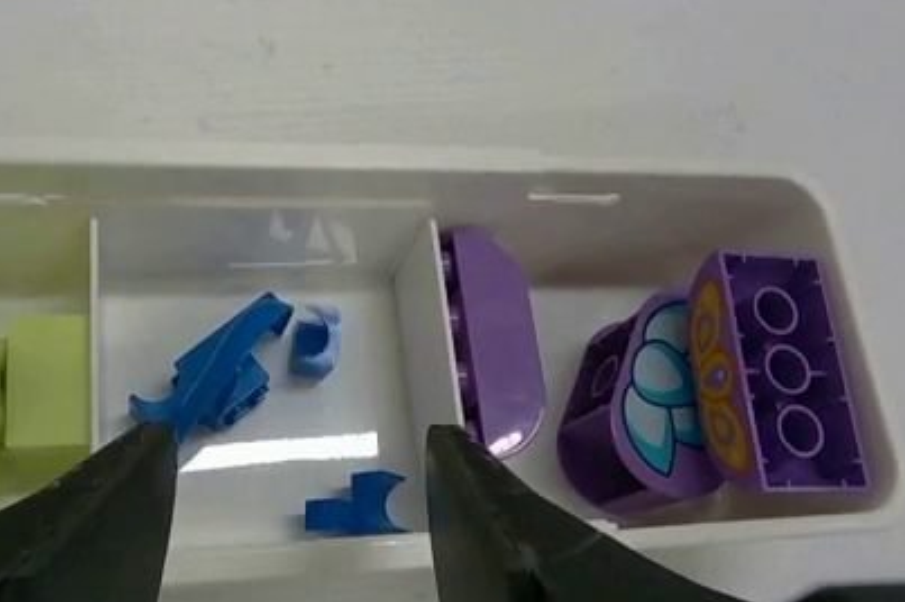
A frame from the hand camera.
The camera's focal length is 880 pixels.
<question>In a copy of this image mirrored top-to-bottom, is the lime-green brick located at (50,356) to the right or left of the small blue lego located at (358,515)?</question>
<answer>Left.</answer>
<question>Which sideways error, left or right from the camera's view, does the lime-green brick located at (50,356) have when the gripper is the reference?</question>
<answer>Left.</answer>
<question>After a quarter turn clockwise of the image, which of the small blue lego located at (358,515) or the lime-green brick located at (50,356) lies closer to the left edge?</question>
<answer>The small blue lego.</answer>
